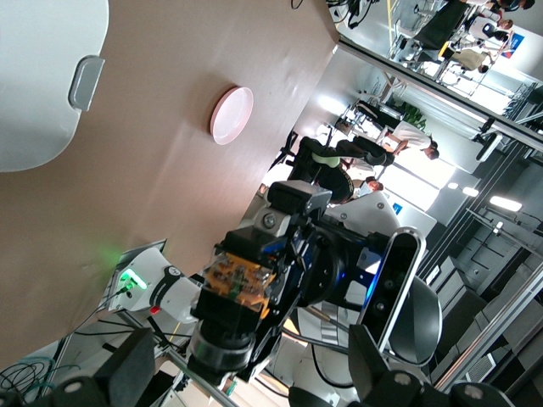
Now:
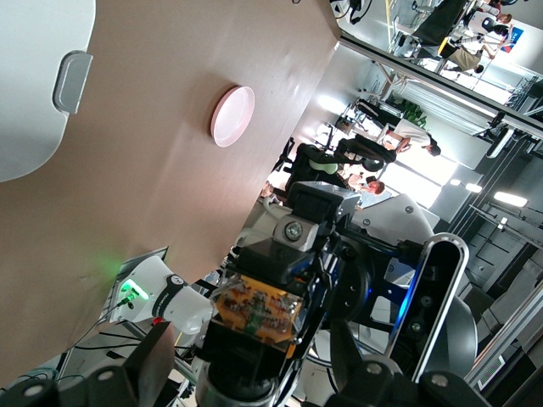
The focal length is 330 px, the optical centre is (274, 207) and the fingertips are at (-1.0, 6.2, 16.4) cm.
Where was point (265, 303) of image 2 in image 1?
[244, 274]
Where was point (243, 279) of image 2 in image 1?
[227, 256]
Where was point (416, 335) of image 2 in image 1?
[380, 313]
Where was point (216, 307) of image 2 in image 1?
[207, 277]
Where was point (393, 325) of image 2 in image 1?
[362, 305]
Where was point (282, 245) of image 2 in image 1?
[260, 231]
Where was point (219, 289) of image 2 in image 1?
[209, 264]
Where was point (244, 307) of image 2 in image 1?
[228, 277]
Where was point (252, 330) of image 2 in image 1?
[234, 295]
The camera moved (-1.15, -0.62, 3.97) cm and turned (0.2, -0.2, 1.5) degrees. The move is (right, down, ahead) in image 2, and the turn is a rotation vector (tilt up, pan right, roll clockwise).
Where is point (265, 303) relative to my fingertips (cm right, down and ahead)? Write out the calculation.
Match in image 1: (244, 274)
Lens distortion: small
Corrected for the turn = (244, 274) rotated by (-0.2, 0.2, -1.5) degrees = (247, 276)
Parallax in y = 276 − 303 = -27 px
Pixels from centre = 276 − 207 = 69 px
Depth = (focal length × move down − pixels from centre × move ahead) ÷ parallax = (330 × (-0.62) − 69 × 3.97) ÷ (-27) = (-204.6 − 273.93) ÷ (-27) = -478.53 ÷ (-27) = 17.7 cm
Right of the camera = (x − centre x) × depth ÷ focal length = (265 − 274) × 17.7 ÷ 330 = -0.5 cm
Down from the camera = (y − centre y) × depth ÷ focal length = (303 − 207) × 17.7 ÷ 330 = 5.1 cm
From the fingertips = (right, down, depth) − fingertips = (-0.5, 5.1, 17.7) − (-1.0, 6.2, 16.4) = (0.5, -1.1, 1.3) cm
Between the fingers? maybe
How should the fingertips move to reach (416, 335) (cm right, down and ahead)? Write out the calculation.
Match in image 1: (380, 313)
Lens distortion: small
Corrected for the turn = (380, 313) rotated by (-0.2, 0.2, -1.5) degrees = (384, 312)
Parallax in x = 384 − 416 = -32 px
Pixels from centre = 384 − 274 = 110 px
Depth = (focal length × move right − pixels from centre × move ahead) ÷ parallax = (330 × (-1.15) − 110 × 3.97) ÷ (-32) = (-379.5 − 436.7) ÷ (-32) = -816.2 ÷ (-32) = 25.5 cm
Right of the camera ≈ 11.1 cm
Down from the camera ≈ 10.0 cm
From the fingertips = (right, down, depth) − fingertips = (11.1, 10.0, 25.5) − (-1.0, 6.2, 16.4) = (12.1, 3.8, 9.1) cm
Between the fingers? no
